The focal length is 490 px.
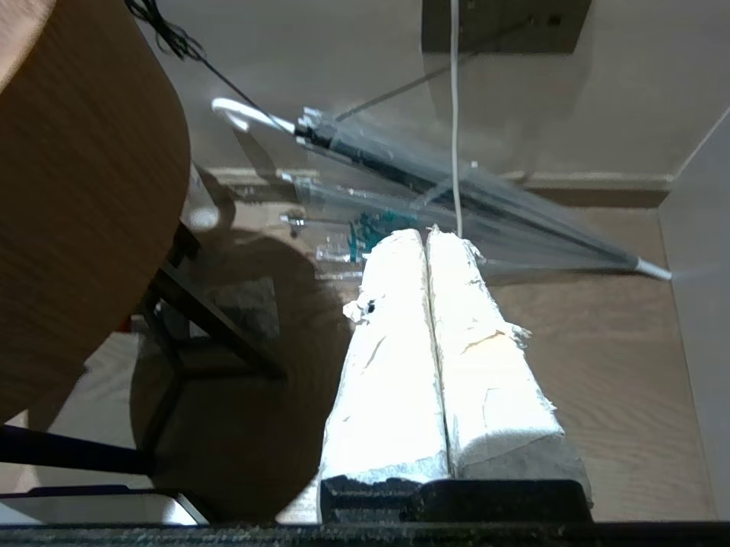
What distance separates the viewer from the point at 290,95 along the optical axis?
656 mm

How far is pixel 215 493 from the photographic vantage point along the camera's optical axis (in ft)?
2.232

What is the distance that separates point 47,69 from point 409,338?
23.6cm

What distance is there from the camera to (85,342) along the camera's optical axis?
308 millimetres

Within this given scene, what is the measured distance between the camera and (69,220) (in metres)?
0.260

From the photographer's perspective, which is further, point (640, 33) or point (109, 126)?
point (640, 33)

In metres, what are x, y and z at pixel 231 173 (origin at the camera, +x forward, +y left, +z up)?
(0.846, 0.228, 0.170)

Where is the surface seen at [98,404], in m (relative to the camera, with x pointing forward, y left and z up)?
(0.756, 0.408, -0.201)

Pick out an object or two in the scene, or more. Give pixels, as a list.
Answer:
- folded clear umbrella [439, 189]

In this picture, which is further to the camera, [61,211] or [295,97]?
[295,97]

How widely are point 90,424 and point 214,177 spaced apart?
43.7cm

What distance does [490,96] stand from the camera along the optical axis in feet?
2.059

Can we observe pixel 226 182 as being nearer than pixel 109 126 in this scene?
No

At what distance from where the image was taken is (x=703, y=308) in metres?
0.659

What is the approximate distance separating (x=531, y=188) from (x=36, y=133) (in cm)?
71.4

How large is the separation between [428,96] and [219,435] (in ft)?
1.818

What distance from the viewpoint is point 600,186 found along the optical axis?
2.552 ft

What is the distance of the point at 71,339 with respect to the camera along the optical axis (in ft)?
0.974
